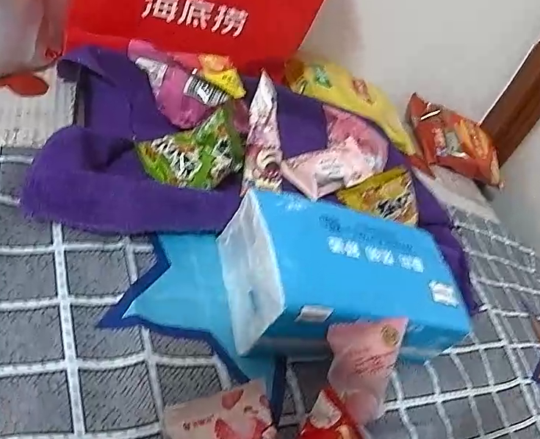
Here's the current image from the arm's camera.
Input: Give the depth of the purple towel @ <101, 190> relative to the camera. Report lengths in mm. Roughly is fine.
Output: 248 millimetres
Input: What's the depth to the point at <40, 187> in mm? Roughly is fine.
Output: 244 millimetres
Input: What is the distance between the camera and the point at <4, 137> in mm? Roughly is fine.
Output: 297 millimetres
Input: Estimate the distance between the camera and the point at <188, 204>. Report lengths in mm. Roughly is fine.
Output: 273 millimetres
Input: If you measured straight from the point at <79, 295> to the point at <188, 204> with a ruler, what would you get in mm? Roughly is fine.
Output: 86 millimetres
